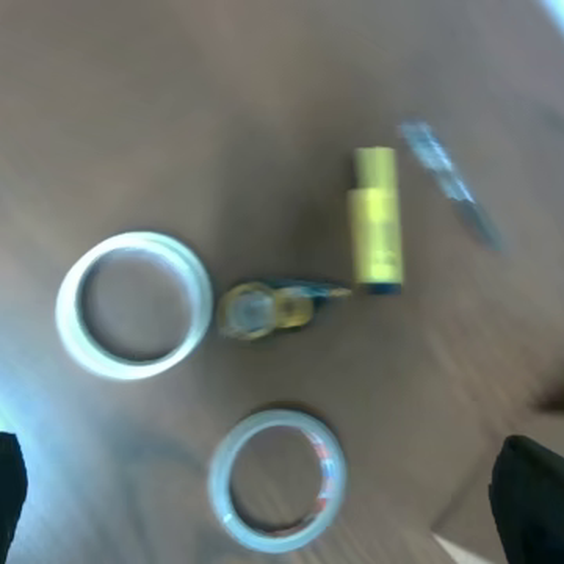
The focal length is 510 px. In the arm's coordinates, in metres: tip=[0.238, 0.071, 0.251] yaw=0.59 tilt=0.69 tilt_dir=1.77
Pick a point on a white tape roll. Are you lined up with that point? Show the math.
White tape roll: at (287, 539)
Where the gripper would land, going straight down: (134, 395)
Offset right in the picture ≈ 0.107 m
Offset up in the picture ≈ -0.097 m
Picture right, in the arm's axes = (cos(yaw), sin(yaw)) = (cos(0.59), sin(0.59)) = (0.831, 0.556)
Picture up, in the arm's axes = (-sin(yaw), cos(yaw)) = (-0.556, 0.831)
Move = offset right × picture right + offset up × picture up = 0.107 × (0.831, 0.556) + (-0.097) × (-0.556, 0.831) = (0.143, -0.021) m
Goal = tip + move = (0.238, 0.071) + (0.143, -0.021) = (0.381, 0.050) m
Distance to move = √(0.143² + (-0.021)²) = 0.145 m
Lined up (within 0.02 m)? 0.145 ≥ 0.02, so no
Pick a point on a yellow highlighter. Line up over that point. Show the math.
Yellow highlighter: at (373, 210)
Where the gripper would land, going straight down: (134, 395)
Offset right in the picture ≈ 0.173 m
Offset up in the picture ≈ 0.142 m
Picture right, in the arm's axes = (cos(yaw), sin(yaw)) = (cos(0.59), sin(0.59)) = (0.831, 0.556)
Picture up, in the arm's axes = (-sin(yaw), cos(yaw)) = (-0.556, 0.831)
Move = offset right × picture right + offset up × picture up = 0.173 × (0.831, 0.556) + 0.142 × (-0.556, 0.831) = (0.065, 0.214) m
Goal = tip + move = (0.238, 0.071) + (0.065, 0.214) = (0.303, 0.285) m
Distance to move = √(0.065² + 0.214²) = 0.224 m
Already lined up (within 0.02 m)? 0.224 ≥ 0.02, so no
